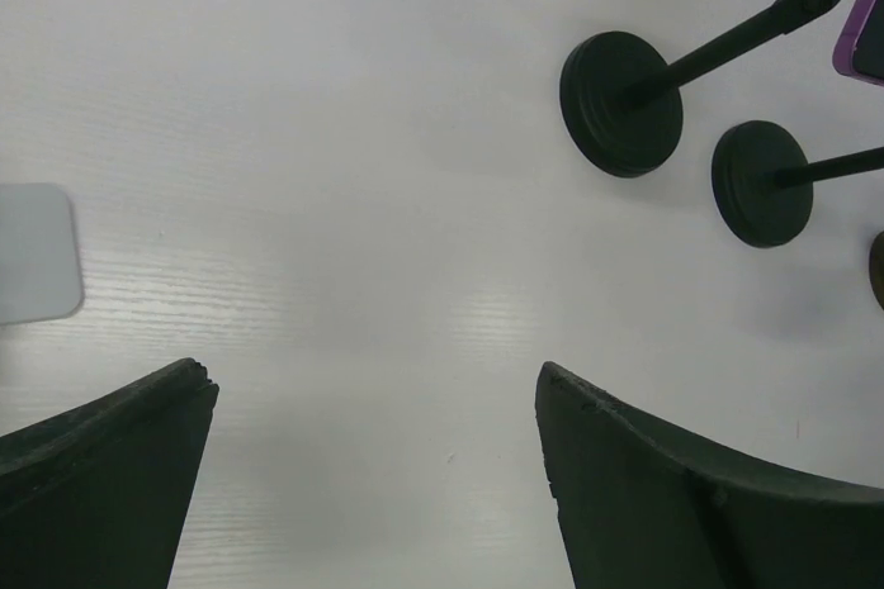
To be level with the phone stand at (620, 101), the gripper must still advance 30 centimeters.
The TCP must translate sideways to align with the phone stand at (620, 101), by 17 centimeters to the right.
